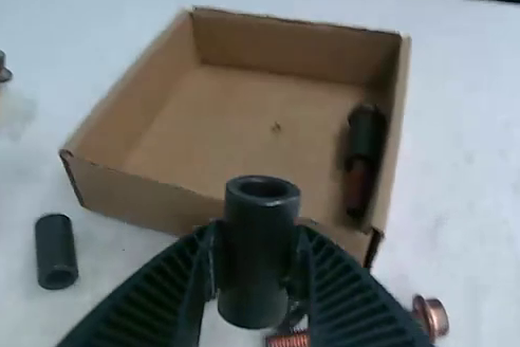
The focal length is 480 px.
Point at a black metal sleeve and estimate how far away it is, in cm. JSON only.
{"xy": [54, 239], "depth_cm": 22.1}
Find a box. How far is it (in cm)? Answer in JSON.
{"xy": [233, 94], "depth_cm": 31.8}
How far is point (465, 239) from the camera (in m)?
0.228
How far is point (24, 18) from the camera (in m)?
0.382
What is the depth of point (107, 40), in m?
0.357
